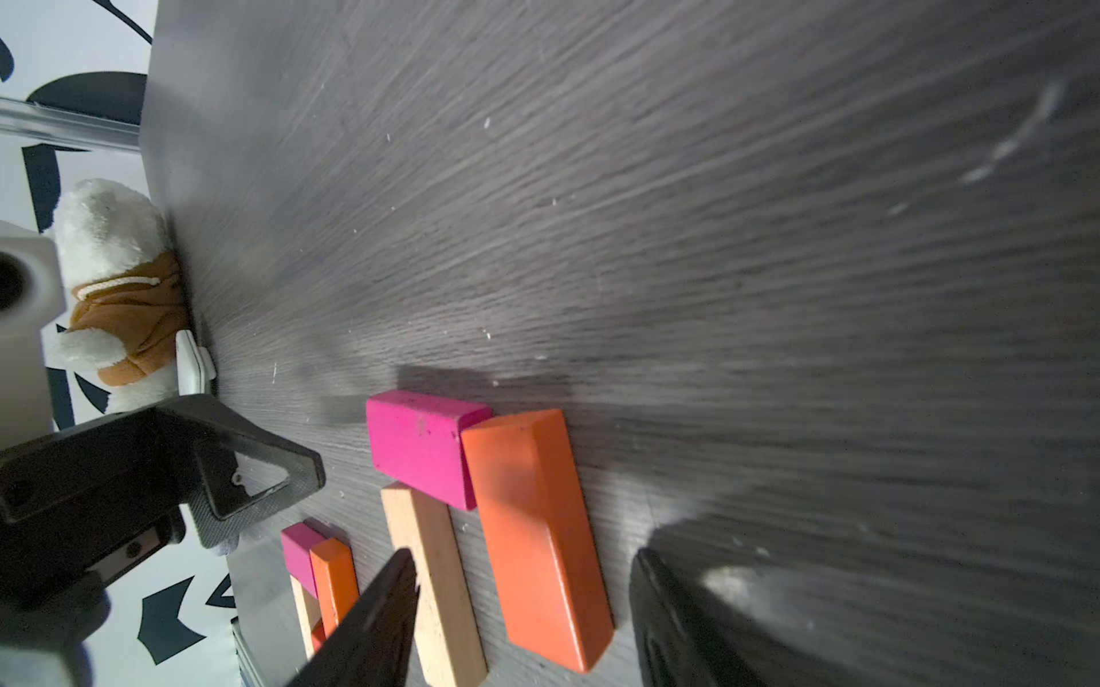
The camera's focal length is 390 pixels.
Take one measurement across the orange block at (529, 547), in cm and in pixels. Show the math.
True span ≈ 3.1 cm
Edge pixels: (489, 557), (591, 533)
Span in pixels = √((591 - 489)² + (557 - 533)²) = 105 px
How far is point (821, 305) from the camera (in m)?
0.07
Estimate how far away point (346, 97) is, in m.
0.15
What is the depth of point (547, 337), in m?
0.10
